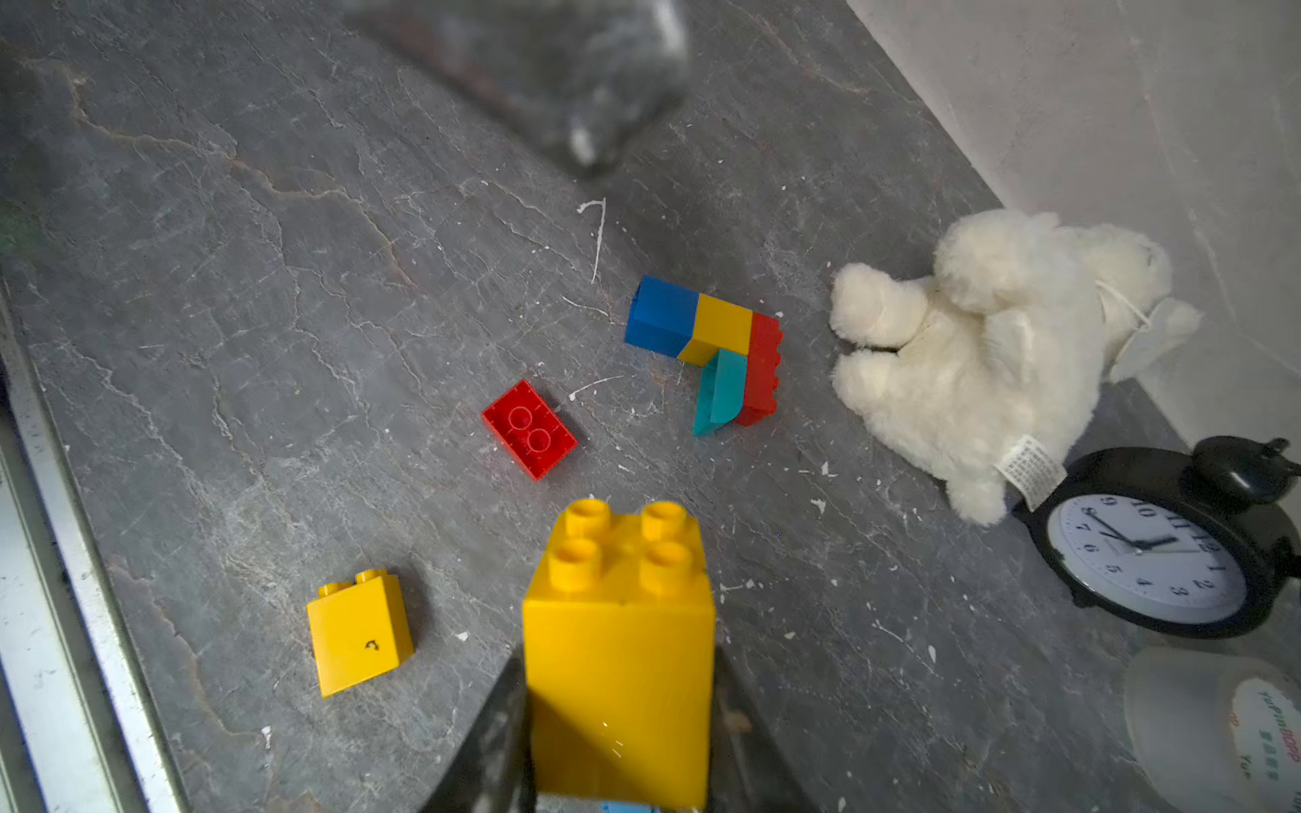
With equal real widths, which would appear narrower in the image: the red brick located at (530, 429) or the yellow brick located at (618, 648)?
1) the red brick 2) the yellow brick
1
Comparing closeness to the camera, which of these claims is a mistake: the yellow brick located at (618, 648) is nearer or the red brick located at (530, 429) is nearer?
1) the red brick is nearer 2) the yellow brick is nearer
1
